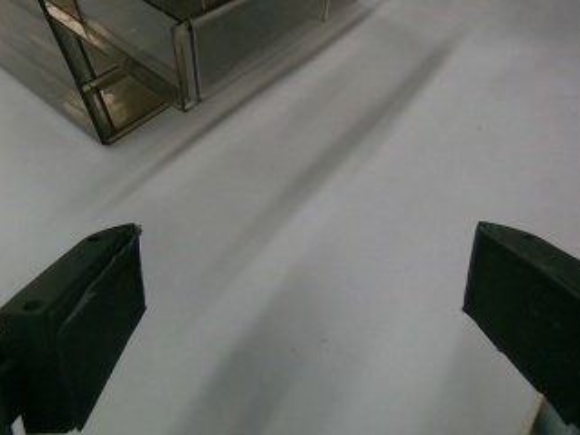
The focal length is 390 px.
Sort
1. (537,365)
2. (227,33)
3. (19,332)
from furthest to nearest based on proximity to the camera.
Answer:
(227,33), (537,365), (19,332)

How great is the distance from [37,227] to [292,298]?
0.407ft

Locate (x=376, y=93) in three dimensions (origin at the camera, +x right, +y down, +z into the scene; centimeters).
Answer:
(5.3, -7.7, 24.8)

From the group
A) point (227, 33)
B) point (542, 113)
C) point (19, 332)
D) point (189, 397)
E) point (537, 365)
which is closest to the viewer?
point (19, 332)

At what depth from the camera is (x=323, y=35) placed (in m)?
0.280

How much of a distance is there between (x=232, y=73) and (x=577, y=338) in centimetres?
11.9

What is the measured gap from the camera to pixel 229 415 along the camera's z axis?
5.55 inches

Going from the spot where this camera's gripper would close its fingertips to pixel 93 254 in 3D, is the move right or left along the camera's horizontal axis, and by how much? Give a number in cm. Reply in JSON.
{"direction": "left", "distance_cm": 4.3}

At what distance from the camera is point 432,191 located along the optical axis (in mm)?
207

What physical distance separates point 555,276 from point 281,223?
126 mm

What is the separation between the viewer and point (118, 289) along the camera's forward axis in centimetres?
8.1

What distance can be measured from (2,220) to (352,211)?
16.8cm

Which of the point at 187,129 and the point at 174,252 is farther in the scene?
the point at 187,129

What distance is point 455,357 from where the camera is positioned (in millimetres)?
159

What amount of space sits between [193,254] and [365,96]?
0.478 feet

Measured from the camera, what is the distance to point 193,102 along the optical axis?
0.127 m

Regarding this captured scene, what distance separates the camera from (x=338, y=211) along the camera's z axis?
19.5 cm

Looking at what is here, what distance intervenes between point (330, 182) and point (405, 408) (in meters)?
0.108

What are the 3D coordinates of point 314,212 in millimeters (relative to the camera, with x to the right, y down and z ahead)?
(12, -2, 194)

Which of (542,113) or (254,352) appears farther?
(542,113)

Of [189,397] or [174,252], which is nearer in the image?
[189,397]

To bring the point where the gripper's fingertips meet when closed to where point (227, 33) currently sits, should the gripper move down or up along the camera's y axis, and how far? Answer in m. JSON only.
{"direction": "up", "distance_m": 0.066}

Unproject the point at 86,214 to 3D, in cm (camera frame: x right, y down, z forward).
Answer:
(-9.8, -0.1, 18.4)

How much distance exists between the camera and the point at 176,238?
180 mm

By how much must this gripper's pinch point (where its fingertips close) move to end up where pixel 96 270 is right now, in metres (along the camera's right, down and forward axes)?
(-0.040, 0.003, -0.040)

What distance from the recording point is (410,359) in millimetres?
158

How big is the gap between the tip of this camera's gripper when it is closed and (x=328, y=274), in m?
0.066
